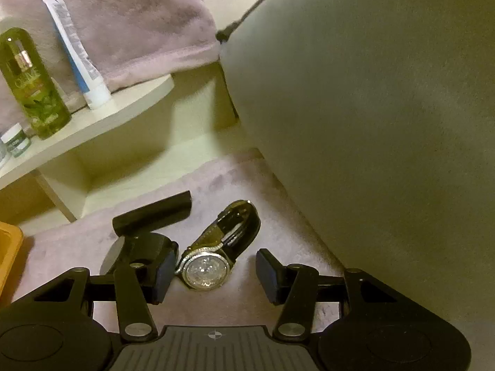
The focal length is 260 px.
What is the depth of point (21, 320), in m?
0.049
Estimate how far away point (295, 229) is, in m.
0.190
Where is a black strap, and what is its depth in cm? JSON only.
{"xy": [212, 263], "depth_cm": 16.8}
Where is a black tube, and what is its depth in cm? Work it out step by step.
Pixel: (152, 214)
Opposite edges: (149, 203), (158, 229)
Apparent size = sqrt((158 - 149)**2 + (229 - 203)**2) = 28 px
Real size ~ 2.4 cm
Depth = focal length * real size / apparent size = 260 * 2.4 / 28 = 22.3 cm
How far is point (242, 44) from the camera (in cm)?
19.5
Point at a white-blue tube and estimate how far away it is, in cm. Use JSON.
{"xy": [79, 55], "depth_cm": 21.7}
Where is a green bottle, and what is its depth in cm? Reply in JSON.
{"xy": [30, 83], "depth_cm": 21.1}
